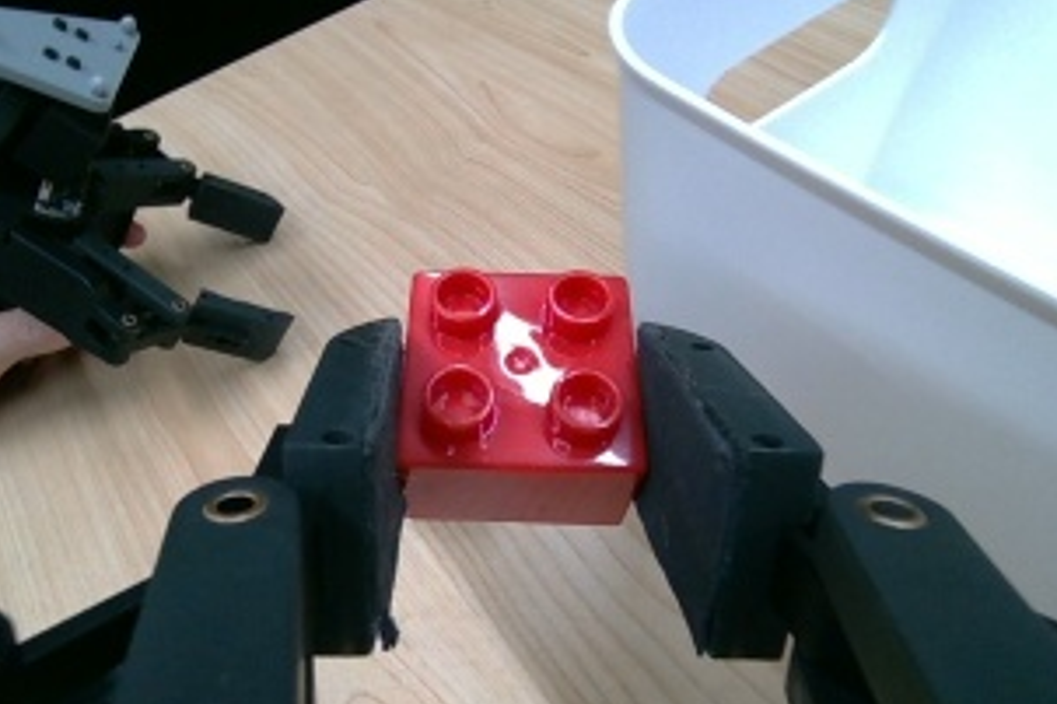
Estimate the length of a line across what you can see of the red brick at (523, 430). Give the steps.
Real size: about 4.0 cm
Endpoints: (523, 274), (523, 520)
Apparent size = 520 - 274 = 246 px
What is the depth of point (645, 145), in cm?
15.9
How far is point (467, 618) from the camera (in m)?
0.237
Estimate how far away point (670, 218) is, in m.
0.166
